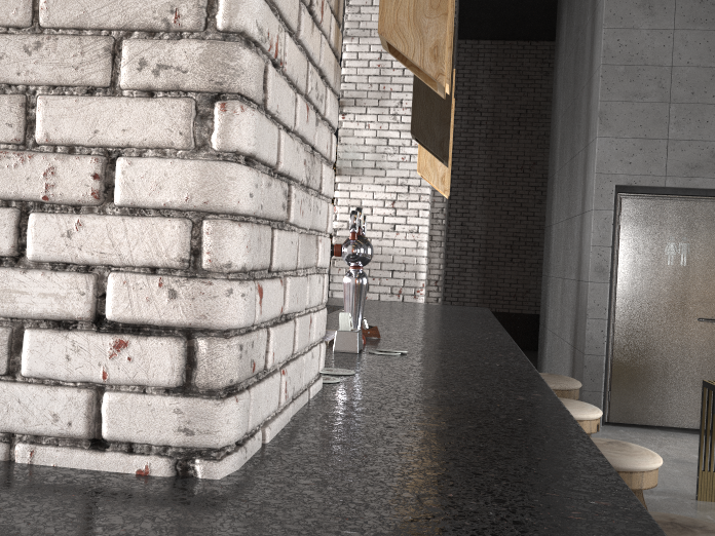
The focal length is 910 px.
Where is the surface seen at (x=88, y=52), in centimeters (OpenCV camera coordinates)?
(-31, -25, 105)

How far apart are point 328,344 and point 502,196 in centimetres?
1256

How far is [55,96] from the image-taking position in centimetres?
105

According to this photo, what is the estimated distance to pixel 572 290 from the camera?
894cm

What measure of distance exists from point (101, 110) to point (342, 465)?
0.53m

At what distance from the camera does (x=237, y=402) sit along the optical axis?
1079mm

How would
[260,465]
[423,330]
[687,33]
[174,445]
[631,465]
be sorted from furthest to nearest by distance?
1. [687,33]
2. [423,330]
3. [631,465]
4. [260,465]
5. [174,445]

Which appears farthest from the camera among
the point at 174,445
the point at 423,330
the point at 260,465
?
the point at 423,330

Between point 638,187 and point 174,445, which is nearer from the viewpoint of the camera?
point 174,445

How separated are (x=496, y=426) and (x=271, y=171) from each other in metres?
0.58

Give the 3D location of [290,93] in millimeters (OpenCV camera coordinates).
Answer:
(-96, -248, 1289)

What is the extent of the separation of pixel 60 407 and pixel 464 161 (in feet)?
46.4

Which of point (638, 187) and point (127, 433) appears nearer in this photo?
point (127, 433)

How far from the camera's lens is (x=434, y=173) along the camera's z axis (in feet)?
11.8

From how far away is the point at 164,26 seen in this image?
104 centimetres

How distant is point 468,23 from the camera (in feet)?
45.5

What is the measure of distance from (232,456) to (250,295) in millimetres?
193

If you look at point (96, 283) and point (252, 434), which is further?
point (252, 434)

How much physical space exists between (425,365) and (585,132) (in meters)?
6.81

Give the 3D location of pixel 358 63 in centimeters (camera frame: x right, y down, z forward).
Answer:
(0, -183, 809)

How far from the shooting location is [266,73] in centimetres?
115

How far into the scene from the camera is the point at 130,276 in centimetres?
104

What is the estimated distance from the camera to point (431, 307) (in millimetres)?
5267
